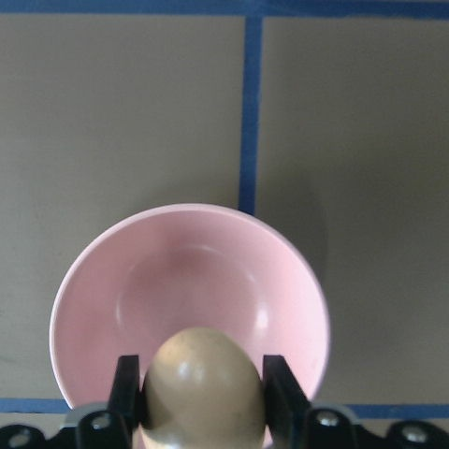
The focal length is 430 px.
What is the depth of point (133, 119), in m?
0.232
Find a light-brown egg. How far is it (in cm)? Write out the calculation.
Position in the image: (203, 385)
Endpoints: (143, 388), (262, 388)
Size in pixels = 262 - 143 = 119 px
Actual size: about 4.0 cm
Distance from the camera = focal length * actual size / size in pixels = 430 * 4.0 / 119 = 14.5 cm
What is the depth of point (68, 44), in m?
0.226
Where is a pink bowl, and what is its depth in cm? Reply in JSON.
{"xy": [178, 267], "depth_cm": 23.4}
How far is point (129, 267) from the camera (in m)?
0.225
